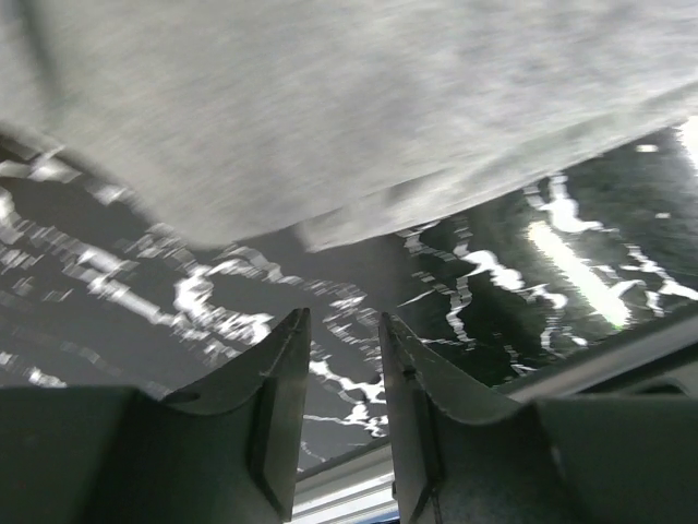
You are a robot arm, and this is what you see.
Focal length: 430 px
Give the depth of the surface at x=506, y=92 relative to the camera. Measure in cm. 12.2 centimeters
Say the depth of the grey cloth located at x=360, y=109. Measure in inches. 5.0 inches
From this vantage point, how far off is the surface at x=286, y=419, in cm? 8.5 centimeters
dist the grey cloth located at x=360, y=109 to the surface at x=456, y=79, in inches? 1.1 inches
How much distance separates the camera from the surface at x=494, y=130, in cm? 13.0 centimeters
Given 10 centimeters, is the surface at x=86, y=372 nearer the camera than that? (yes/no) no
